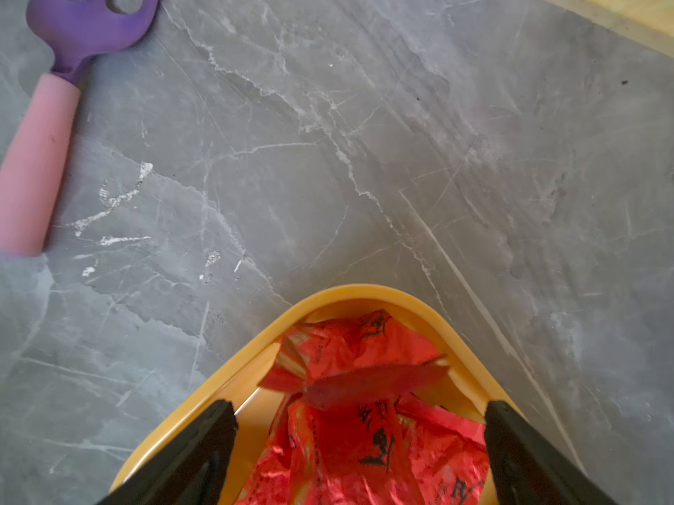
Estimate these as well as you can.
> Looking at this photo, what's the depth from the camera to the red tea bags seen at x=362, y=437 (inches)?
4.7 in
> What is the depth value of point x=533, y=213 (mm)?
186 mm
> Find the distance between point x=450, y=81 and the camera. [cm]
19.6 cm
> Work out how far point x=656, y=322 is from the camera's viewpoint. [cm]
17.7 cm
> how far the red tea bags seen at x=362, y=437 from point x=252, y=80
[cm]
21.0 cm
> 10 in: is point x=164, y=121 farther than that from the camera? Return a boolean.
false
